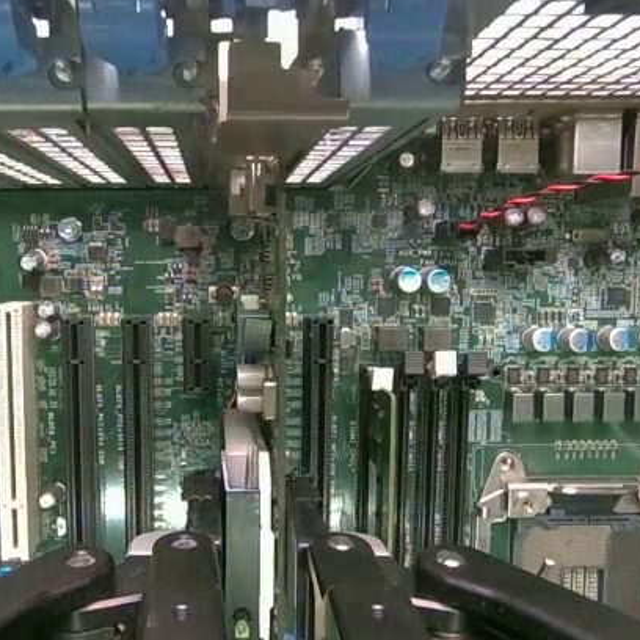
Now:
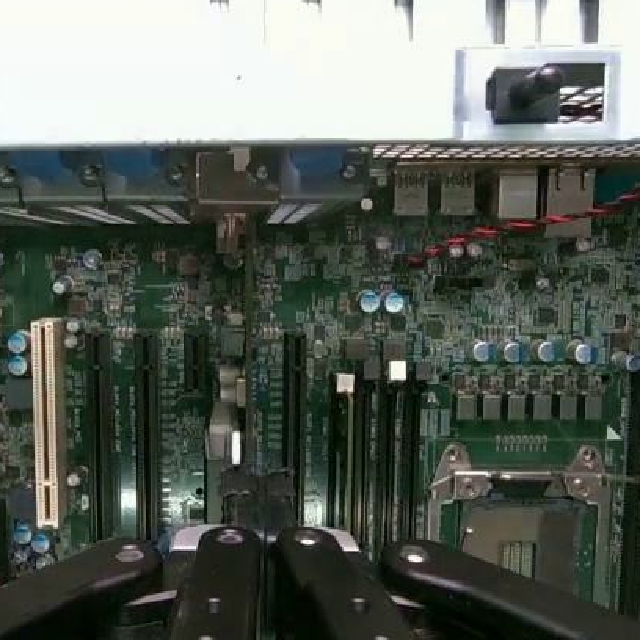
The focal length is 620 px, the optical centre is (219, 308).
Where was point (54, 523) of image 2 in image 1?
[22, 553]
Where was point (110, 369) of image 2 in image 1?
[92, 363]
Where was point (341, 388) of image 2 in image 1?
[377, 385]
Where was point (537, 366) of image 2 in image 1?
[604, 357]
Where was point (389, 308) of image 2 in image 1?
[433, 287]
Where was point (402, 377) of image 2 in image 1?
[451, 371]
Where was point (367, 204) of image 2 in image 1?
[408, 160]
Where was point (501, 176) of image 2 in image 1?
[577, 122]
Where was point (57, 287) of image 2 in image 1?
[25, 263]
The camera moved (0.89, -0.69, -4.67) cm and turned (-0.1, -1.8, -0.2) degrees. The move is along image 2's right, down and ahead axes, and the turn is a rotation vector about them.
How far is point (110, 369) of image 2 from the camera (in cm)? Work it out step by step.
In image 1: (92, 363)
Lens distortion: small
With the camera's turn undone = (92, 363) rotated by (0.1, 1.8, 0.2) degrees = (112, 361)
Shift in y = 361 - 369 = -8 px, too small to triangulate
Depth by eye ~ 26.2 cm
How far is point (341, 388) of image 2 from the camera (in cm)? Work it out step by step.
In image 1: (377, 385)
Lens distortion: small
With the camera's turn undone = (377, 385) rotated by (0.1, 1.8, 0.2) degrees = (398, 385)
Shift in x = 398 - 341 = 57 px
Pixels from centre = 398 - 219 = 179 px
Depth = (focal length * move right - pixels from centre * move ahead) / shift = (620 * 0.89 - 179 * (-4.67)) / 57 = (551.8 - (-835.93)) / 57 = 1387.73 / 57 = 24.3 cm
